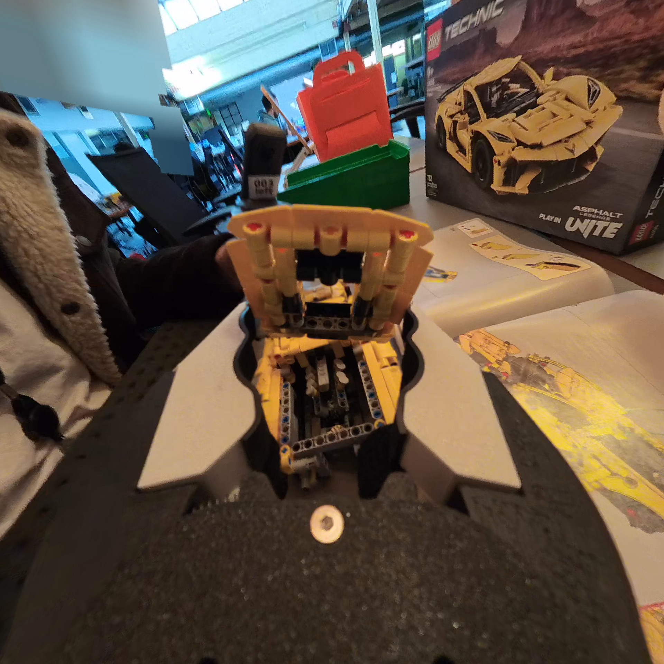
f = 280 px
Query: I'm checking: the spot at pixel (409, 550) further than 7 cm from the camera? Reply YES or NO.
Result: NO
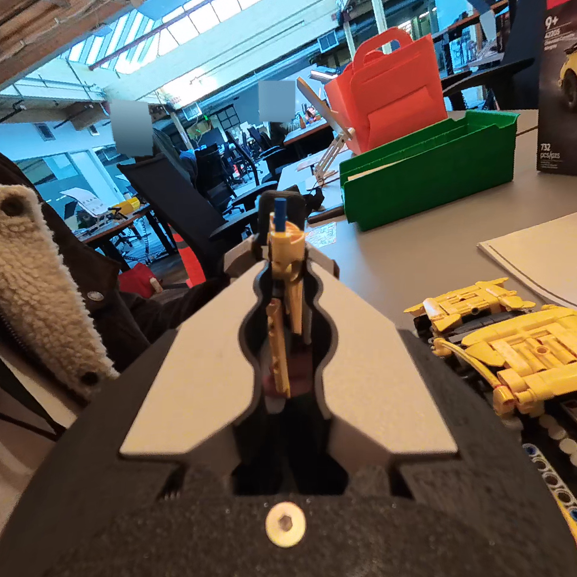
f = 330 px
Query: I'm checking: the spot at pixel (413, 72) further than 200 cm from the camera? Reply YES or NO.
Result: NO
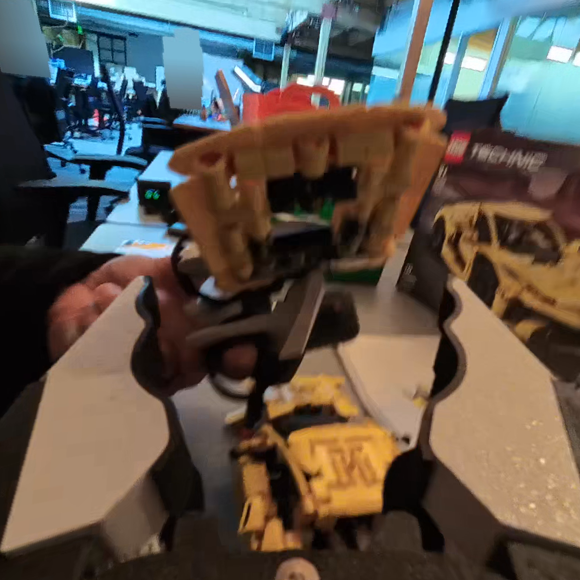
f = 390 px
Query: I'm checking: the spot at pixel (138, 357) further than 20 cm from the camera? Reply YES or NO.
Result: NO
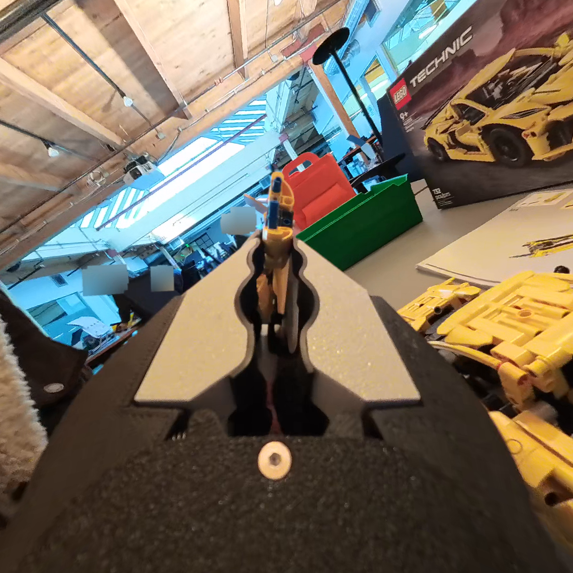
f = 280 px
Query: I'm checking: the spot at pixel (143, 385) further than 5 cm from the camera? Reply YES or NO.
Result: YES
